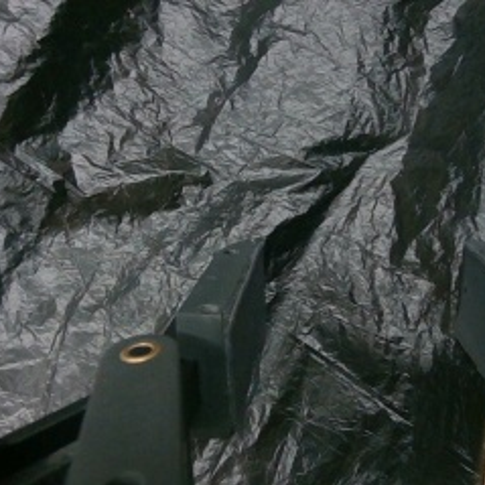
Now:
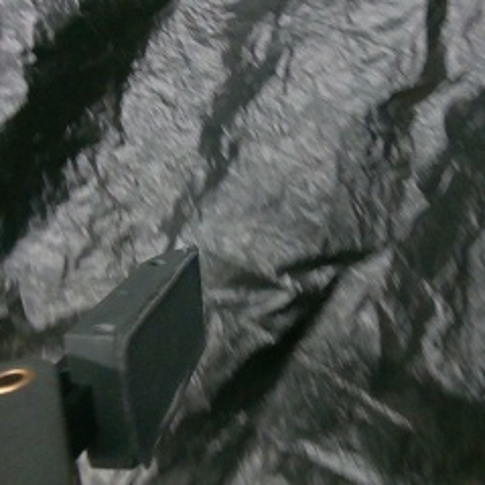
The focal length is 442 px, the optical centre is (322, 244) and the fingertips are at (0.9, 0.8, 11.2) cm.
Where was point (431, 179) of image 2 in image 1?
[442, 71]
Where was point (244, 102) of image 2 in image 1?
[271, 7]
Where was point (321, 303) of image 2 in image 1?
[345, 181]
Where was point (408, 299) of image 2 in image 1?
[424, 175]
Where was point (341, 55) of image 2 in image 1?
out of view
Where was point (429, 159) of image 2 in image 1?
[440, 56]
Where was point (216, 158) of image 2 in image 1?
[245, 56]
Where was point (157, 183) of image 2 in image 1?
[191, 78]
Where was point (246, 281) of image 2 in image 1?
[275, 163]
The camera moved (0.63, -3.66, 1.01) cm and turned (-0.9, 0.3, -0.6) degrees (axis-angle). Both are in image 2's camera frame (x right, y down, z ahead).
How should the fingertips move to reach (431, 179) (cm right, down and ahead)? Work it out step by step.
Same point in image 1: (442, 71)
Lens distortion: small
Corrected for the turn = (442, 71) rotated by (0.9, -0.3, 0.6) degrees = (442, 64)
Disparity in y = 64 − 179 = -115 px
Pixels from centre = 64 − 244 = -180 px
Depth = (focal length × move down − pixels from centre × move ahead) ÷ disparity = (442 × (-3.66) − (-180) × 1.01) ÷ (-115) = (-1617.72 − (-181.8)) ÷ (-115) = -1435.92 ÷ (-115) = 12.5 cm
Right of the camera = (x − centre x) × depth ÷ focal length = (431 − 322) × 12.5 ÷ 442 = 3.1 cm
Down from the camera = (y − centre y) × depth ÷ focal length = (179 − 244) × 12.5 ÷ 442 = -1.8 cm
From the fingertips = (right, down, depth) − fingertips = (3.1, -1.8, 12.5) − (0.9, 0.8, 11.2) = (2.2, -2.6, 1.3) cm
Between the fingers? no
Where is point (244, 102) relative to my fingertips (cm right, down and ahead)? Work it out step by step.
Same point in image 1: (271, 7)
Lens distortion: small
Corrected for the turn = (271, 7) rotated by (0.9, -0.3, 0.6) degrees = (271, -3)
Disparity in y = -3 − 102 = -105 px
Pixels from centre = -3 − 244 = -247 px
Depth = (focal length × move down − pixels from centre × move ahead) ÷ disparity = (442 × (-3.66) − (-247) × 1.01) ÷ (-105) = (-1617.72 − (-249.47)) ÷ (-105) = -1368.25 ÷ (-105) = 13.0 cm
Right of the camera = (x − centre x) × depth ÷ focal length = (244 − 322) × 13.0 ÷ 442 = -2.3 cm
Down from the camera = (y − centre y) × depth ÷ focal length = (102 − 244) × 13.0 ÷ 442 = -4.2 cm
From the fingertips = (right, down, depth) − fingertips = (-2.3, -4.2, 13.0) − (0.9, 0.8, 11.2) = (-3.2, -5.0, 1.8) cm
Between the fingers? no
